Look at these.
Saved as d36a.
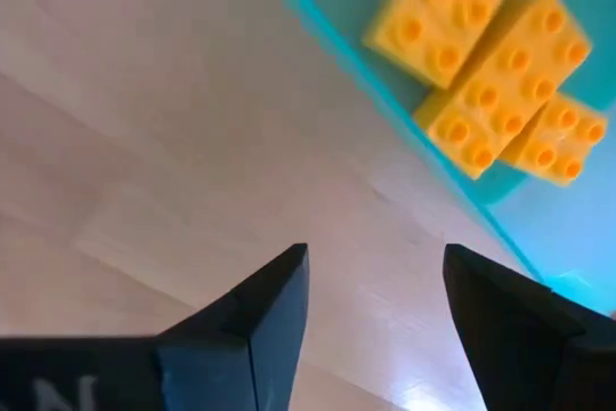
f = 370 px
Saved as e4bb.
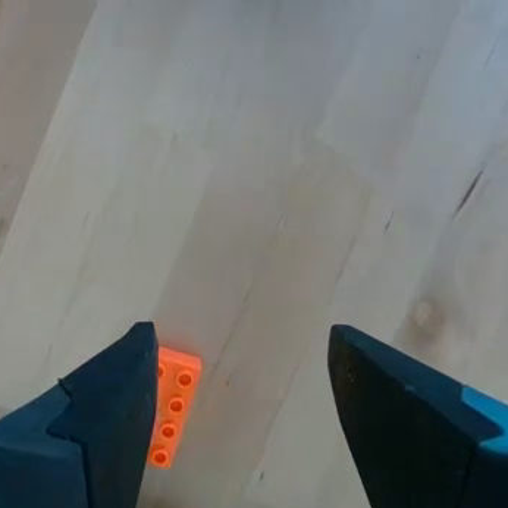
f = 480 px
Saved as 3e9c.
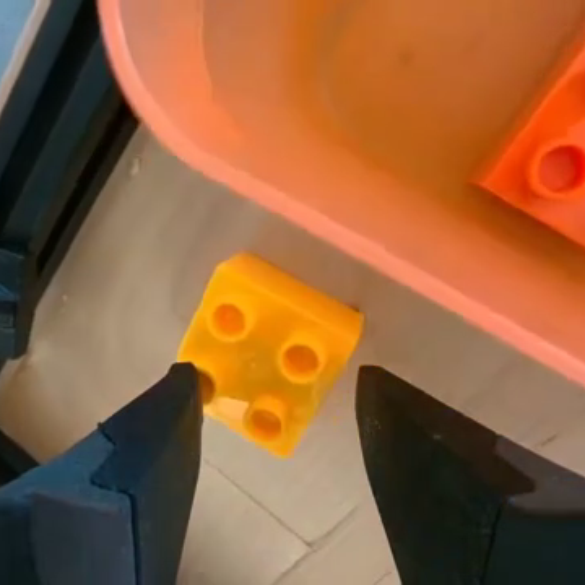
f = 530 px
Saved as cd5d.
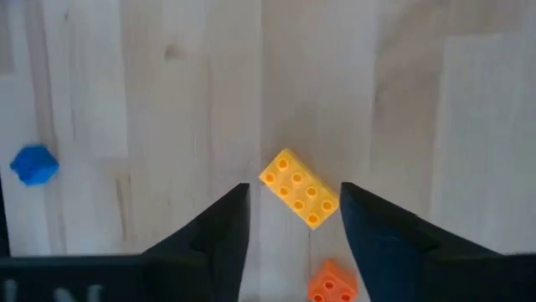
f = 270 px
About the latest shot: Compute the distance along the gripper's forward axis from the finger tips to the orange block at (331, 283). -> 84mm
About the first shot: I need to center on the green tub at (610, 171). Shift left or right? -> right
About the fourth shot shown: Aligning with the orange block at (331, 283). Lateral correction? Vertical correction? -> right: 45mm, down: 136mm
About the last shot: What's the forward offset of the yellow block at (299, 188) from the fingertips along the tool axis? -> 103mm
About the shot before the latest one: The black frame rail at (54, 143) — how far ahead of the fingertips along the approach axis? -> 22mm
